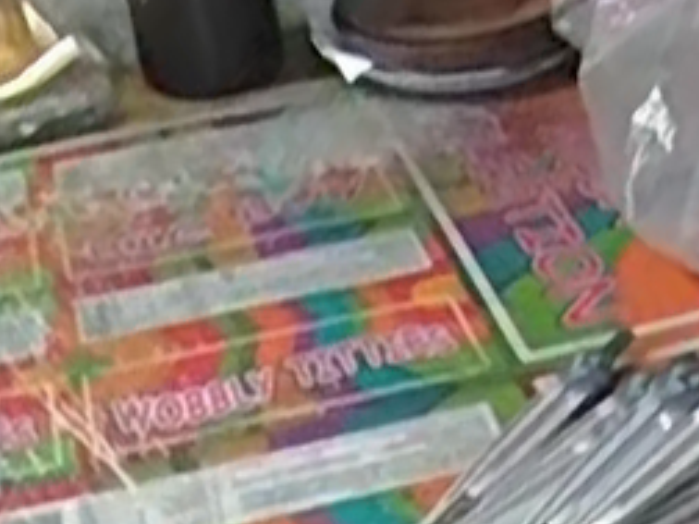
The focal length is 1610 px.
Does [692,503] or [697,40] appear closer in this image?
[692,503]

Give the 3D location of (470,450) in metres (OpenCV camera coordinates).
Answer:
(0.036, 0.057, 0.485)

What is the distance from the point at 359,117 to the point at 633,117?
0.140m

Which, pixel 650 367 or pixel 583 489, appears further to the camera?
pixel 650 367

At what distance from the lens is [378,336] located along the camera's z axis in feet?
1.804

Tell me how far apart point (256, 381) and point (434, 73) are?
0.763 ft

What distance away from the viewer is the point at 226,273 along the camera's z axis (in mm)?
597

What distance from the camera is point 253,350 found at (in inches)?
21.58

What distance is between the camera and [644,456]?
448 mm

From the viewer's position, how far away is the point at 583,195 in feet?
2.013

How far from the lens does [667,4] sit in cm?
61.8

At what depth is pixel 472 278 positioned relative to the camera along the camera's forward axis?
578 mm

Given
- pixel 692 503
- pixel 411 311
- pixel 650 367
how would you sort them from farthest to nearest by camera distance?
pixel 411 311, pixel 650 367, pixel 692 503

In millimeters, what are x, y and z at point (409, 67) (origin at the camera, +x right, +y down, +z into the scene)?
(27, -87, 721)

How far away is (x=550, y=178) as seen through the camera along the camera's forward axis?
628mm

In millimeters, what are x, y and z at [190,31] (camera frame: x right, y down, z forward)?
(-71, -103, 724)

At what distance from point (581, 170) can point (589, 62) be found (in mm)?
56

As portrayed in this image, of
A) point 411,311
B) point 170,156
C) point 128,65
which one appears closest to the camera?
point 411,311

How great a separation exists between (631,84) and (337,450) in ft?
0.697

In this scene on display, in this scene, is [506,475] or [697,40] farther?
[697,40]

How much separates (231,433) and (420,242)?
0.407ft

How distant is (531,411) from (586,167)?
0.155m

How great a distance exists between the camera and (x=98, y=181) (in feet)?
2.220
